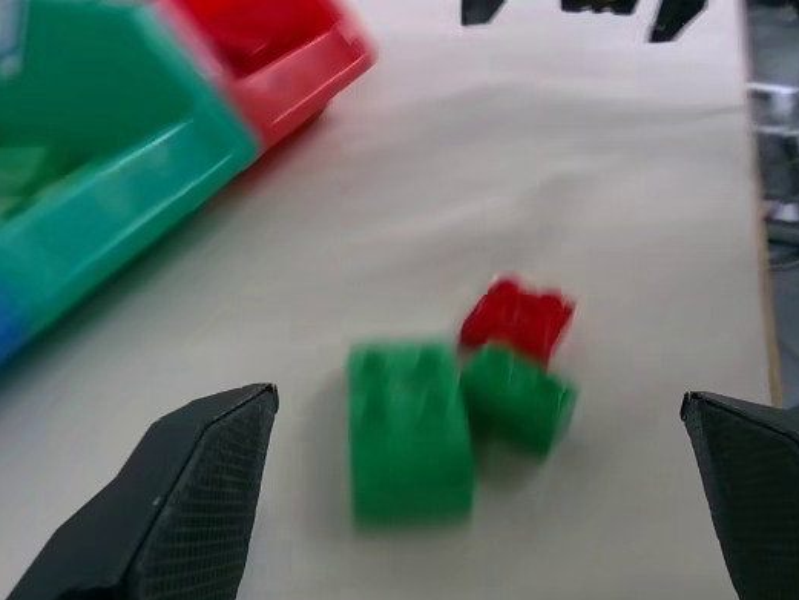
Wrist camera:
| the green block at (410, 425) width estimate | 3.1 centimeters. |
| the red block at (522, 318) range from camera | 19.8 centimeters. |
